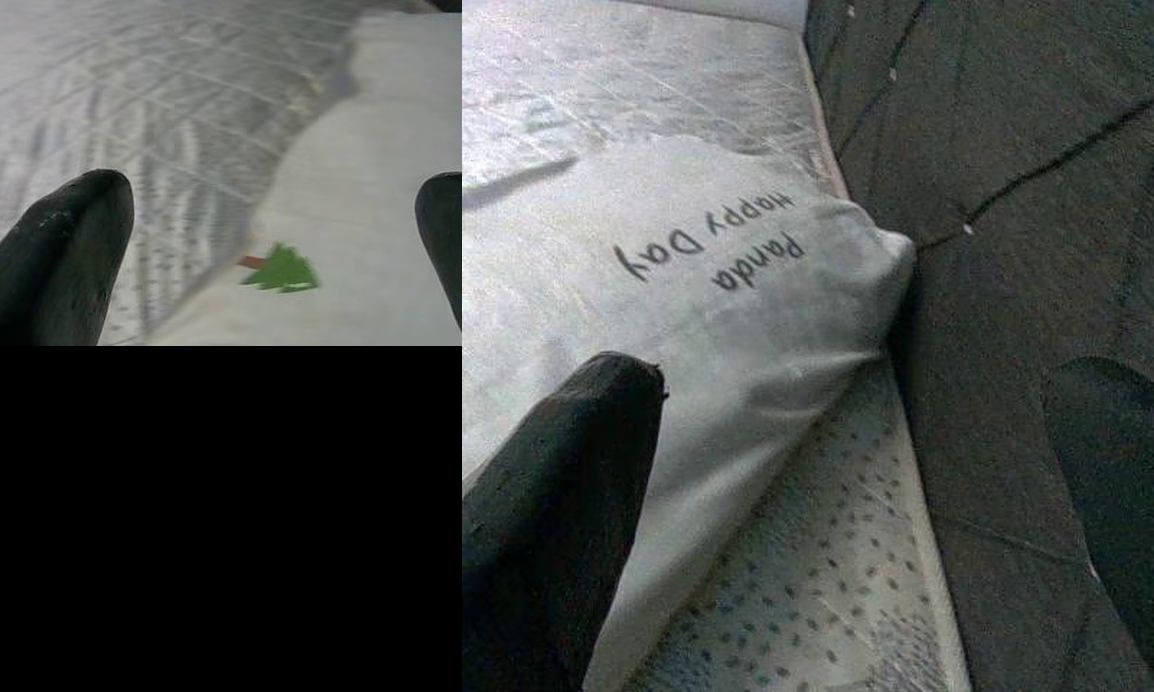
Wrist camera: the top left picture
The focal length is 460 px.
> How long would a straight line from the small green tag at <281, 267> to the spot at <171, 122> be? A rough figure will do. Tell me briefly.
Looks like 385 mm.
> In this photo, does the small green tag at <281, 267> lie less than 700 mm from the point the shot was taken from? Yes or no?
yes
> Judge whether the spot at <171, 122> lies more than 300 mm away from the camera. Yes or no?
yes
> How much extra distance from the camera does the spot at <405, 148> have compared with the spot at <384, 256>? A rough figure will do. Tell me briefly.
By about 55 mm.
